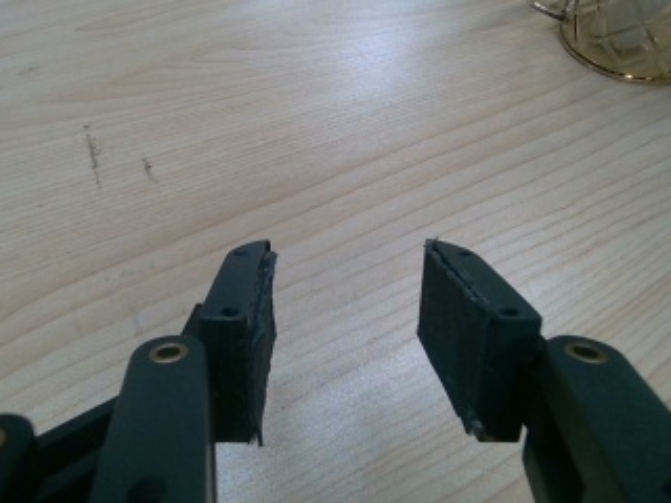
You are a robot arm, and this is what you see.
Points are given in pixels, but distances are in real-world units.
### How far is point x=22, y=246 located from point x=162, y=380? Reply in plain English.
Close to 14.2 centimeters.

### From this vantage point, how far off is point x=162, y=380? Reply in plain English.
Depth: 6.3 centimeters.

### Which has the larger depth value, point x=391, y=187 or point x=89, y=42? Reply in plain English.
It's point x=89, y=42.

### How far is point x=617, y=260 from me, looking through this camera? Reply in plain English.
Roughly 17.7 centimeters.

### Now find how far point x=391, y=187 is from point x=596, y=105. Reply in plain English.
Estimated: 11.3 centimeters.

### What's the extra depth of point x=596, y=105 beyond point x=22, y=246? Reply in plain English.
Depth difference is 5.8 centimeters.

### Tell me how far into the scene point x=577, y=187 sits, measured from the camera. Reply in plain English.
Roughly 19.5 centimeters.

